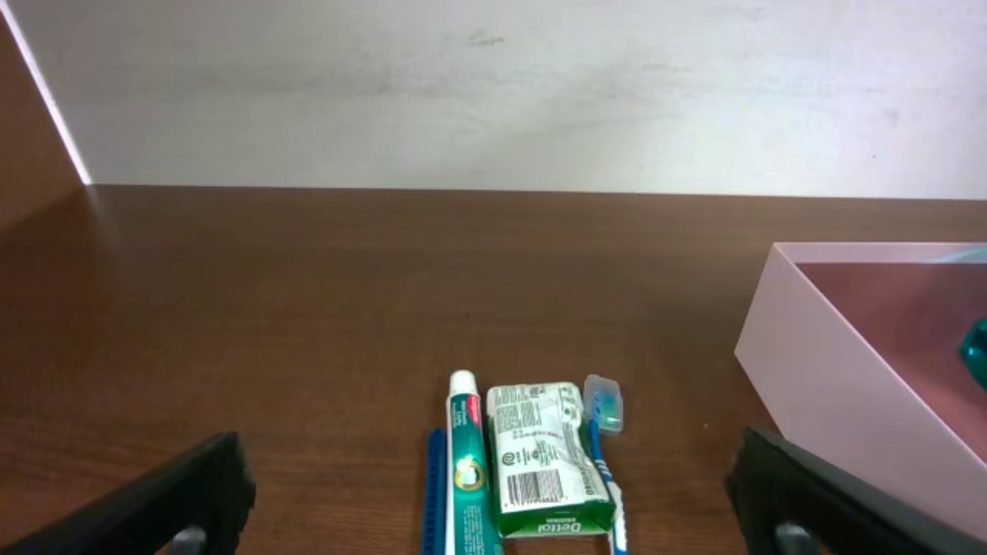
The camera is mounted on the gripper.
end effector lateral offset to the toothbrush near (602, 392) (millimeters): right by 69
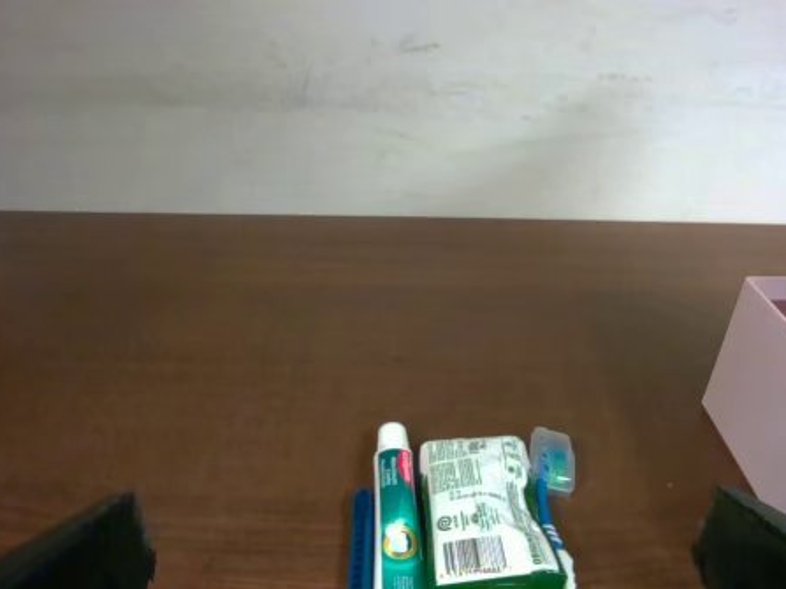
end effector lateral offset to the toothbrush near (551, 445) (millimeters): right by 69
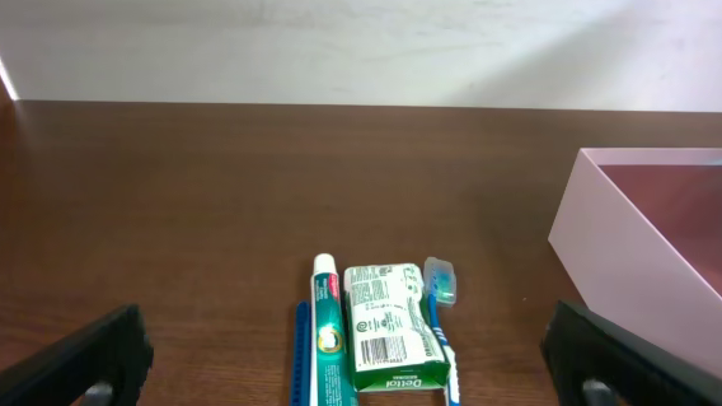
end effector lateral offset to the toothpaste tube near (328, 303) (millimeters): left by 14
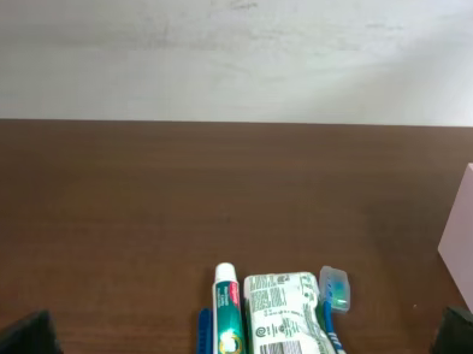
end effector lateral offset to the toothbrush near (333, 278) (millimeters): right by 69
